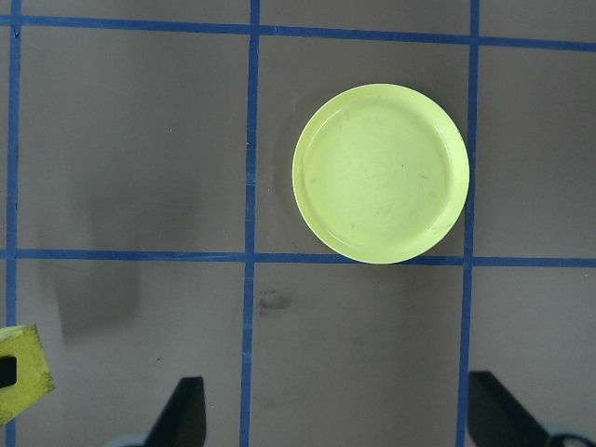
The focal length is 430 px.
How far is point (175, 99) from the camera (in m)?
0.444
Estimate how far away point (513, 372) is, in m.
0.477
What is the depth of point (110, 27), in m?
0.437
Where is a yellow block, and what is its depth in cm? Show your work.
Position in the image: (20, 340)
Endpoints: (27, 326), (27, 407)
Size in pixels = 407 - 326 = 81 px
Physical size: about 6.6 cm
Distance from the camera = focal length * physical size / size in pixels = 430 * 6.6 / 81 = 35.0 cm
